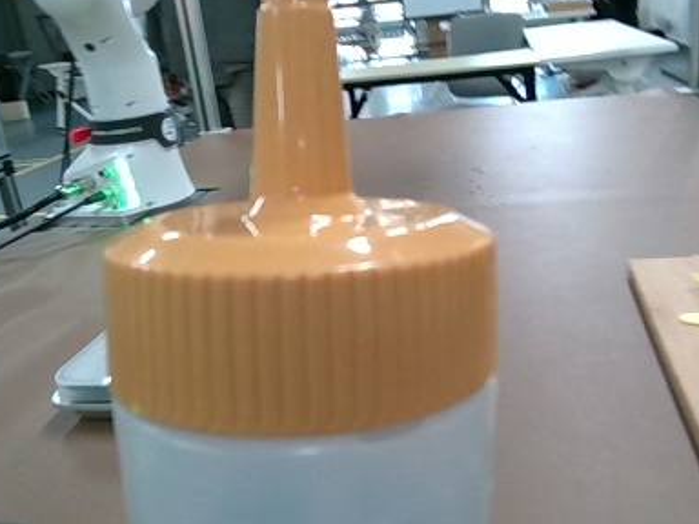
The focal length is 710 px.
Prompt: Tell me the distance from the viewpoint to the bottle at (301, 401). Report lengths in millimeters.
Response: 79

Prompt: If you measured straight from point (44, 333) to the bottle at (301, 401) with a ruler, what would you get? Report lengths in millimeters.
Response: 707

Prompt: How far away from the viewer does point (556, 268) sit? Report lengths in millimeters.
Response: 707

Prompt: How far from point (264, 91) is point (585, 217)? Report lengths in millimeters.
Response: 803

Prompt: What's the camera depth reading for point (585, 217)? Report lengths in millimeters.
Response: 840

Prompt: What depth would a depth sensor at the camera report for point (168, 130)? Report lengths in millimeters.
Response: 1109

